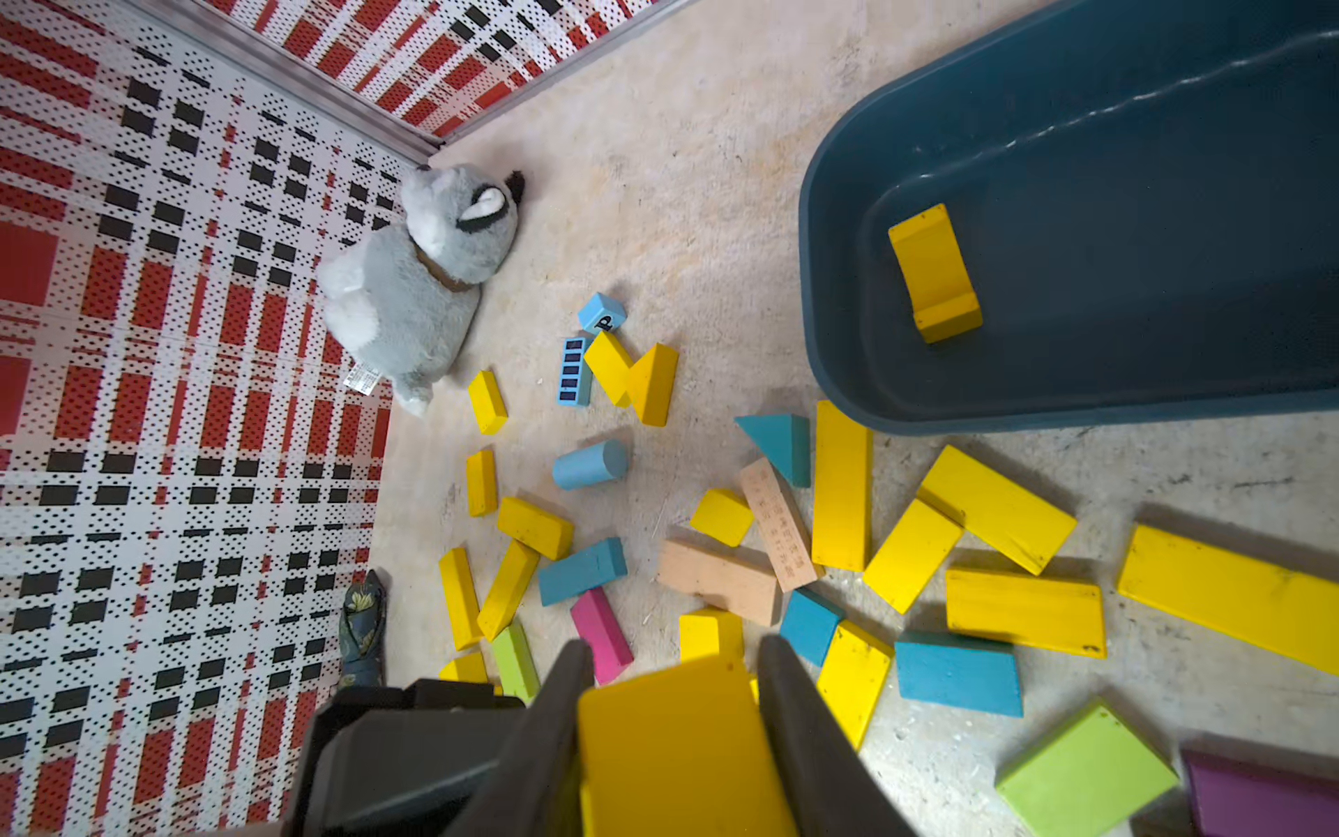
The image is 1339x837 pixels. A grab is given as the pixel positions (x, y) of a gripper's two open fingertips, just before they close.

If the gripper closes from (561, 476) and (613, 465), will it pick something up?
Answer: No

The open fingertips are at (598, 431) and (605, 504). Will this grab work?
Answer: Yes

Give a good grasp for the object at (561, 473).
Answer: [[594, 439], [600, 499]]

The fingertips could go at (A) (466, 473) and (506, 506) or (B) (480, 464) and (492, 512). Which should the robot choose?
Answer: A

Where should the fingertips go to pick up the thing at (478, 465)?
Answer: [[483, 443], [483, 528]]

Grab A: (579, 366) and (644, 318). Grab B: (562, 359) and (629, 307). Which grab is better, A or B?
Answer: B

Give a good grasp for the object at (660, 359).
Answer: [[601, 421], [638, 324]]

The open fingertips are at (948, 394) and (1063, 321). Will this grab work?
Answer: No

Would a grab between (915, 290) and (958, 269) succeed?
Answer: No

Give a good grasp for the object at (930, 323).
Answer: [[889, 299], [988, 259]]

